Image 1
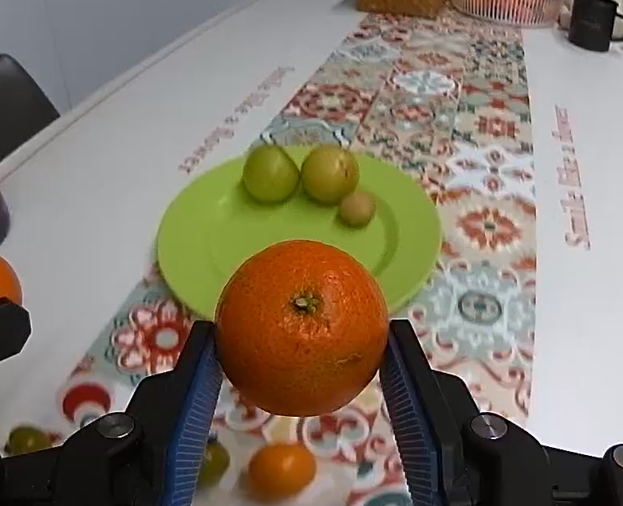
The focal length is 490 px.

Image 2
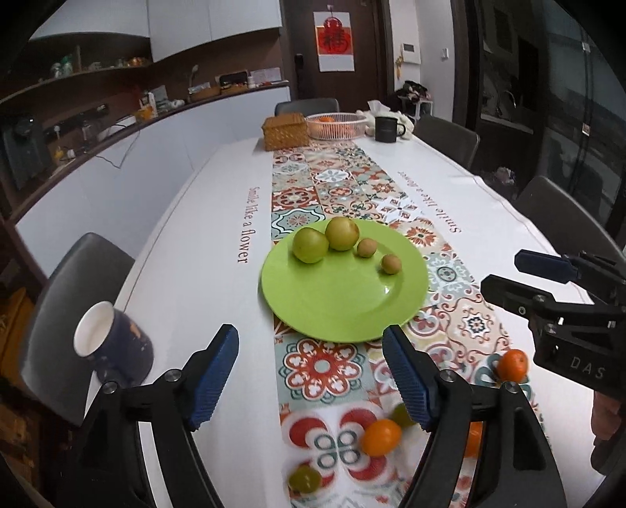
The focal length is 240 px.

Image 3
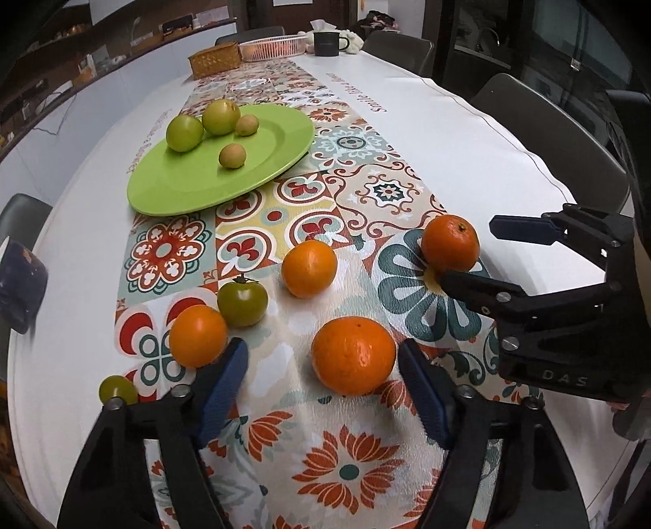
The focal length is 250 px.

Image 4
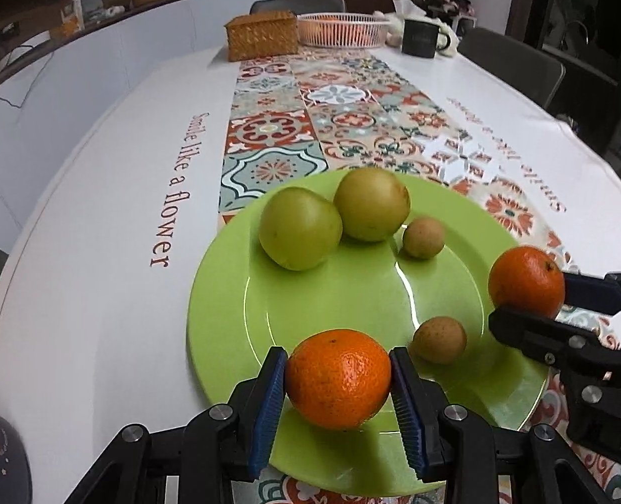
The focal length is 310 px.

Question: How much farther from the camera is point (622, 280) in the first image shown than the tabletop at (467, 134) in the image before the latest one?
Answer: 0.060m.

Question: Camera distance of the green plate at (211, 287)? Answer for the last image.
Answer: Around 0.169m.

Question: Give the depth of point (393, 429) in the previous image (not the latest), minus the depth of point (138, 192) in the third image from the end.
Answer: -0.868m.

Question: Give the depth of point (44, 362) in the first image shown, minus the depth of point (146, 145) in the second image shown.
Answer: -0.715m.

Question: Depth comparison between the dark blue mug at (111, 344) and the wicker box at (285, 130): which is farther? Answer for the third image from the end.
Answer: The wicker box.

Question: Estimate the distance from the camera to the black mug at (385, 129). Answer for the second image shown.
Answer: Around 0.729m.

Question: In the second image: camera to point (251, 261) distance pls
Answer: Around 0.360m.

